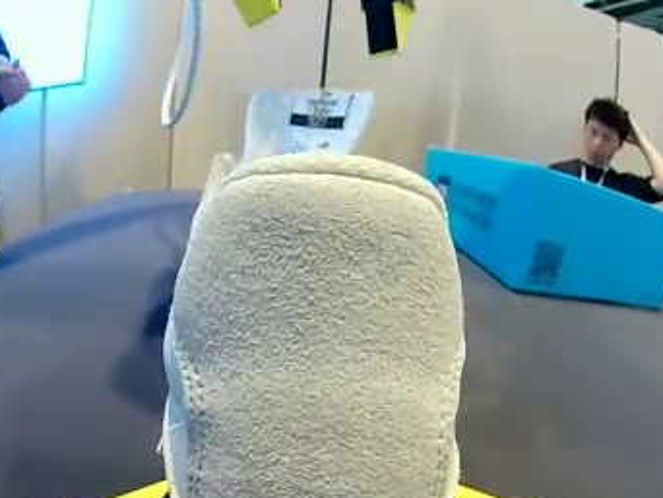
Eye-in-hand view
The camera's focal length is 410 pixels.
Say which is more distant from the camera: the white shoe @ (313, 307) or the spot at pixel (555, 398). The spot at pixel (555, 398) is the farther one.
